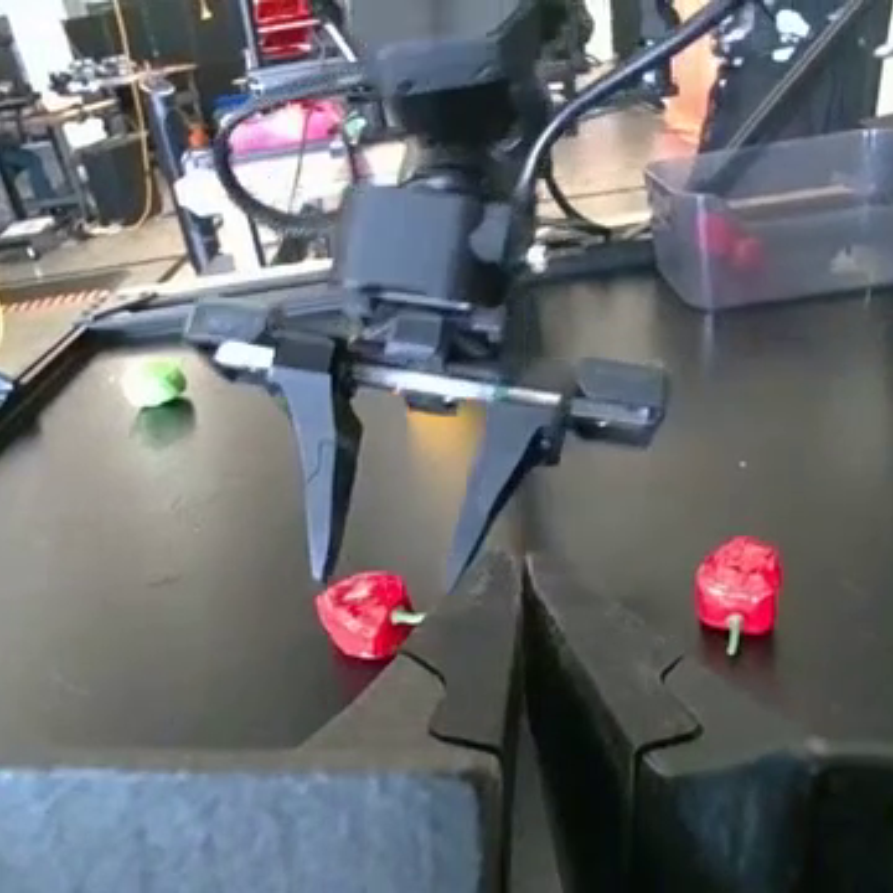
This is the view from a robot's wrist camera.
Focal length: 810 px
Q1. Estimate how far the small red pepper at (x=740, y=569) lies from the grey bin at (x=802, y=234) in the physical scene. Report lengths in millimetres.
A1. Approximately 332 mm.

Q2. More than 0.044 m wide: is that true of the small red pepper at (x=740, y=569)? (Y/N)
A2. N

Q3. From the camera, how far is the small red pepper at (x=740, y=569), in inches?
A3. About 10.8 in.

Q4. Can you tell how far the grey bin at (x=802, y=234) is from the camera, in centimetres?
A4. The depth is 52.1 cm.

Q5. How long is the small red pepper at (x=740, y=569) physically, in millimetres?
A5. That's around 40 mm.

